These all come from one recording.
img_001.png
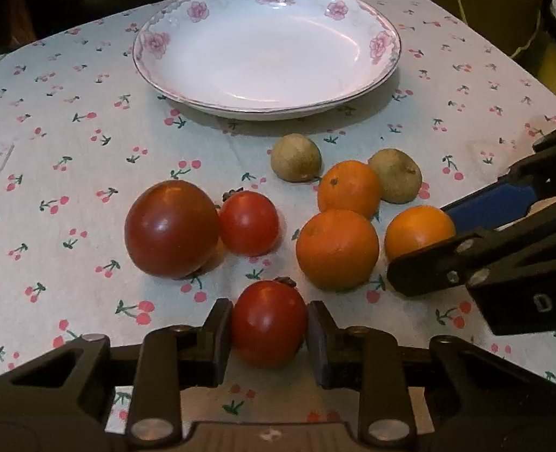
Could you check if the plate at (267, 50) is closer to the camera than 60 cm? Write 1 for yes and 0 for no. 1
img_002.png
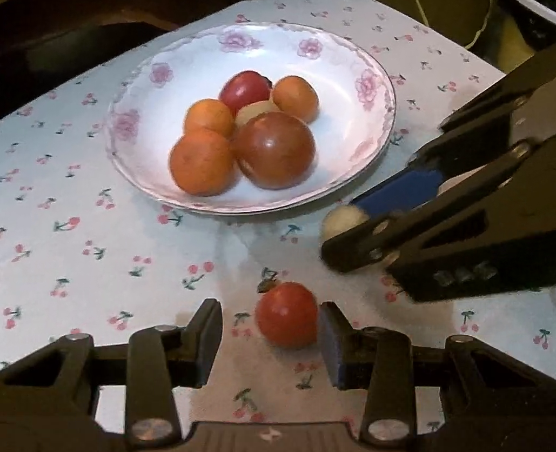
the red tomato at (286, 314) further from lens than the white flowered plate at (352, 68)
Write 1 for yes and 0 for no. 0
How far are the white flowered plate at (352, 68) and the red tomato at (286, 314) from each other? 18.1 cm.
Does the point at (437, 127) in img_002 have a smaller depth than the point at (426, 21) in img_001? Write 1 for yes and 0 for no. 1
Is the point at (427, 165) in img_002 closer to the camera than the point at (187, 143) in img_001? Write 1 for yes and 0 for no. 1
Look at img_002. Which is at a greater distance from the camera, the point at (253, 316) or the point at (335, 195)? The point at (335, 195).
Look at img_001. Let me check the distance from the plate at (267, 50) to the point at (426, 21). 17.5 cm.
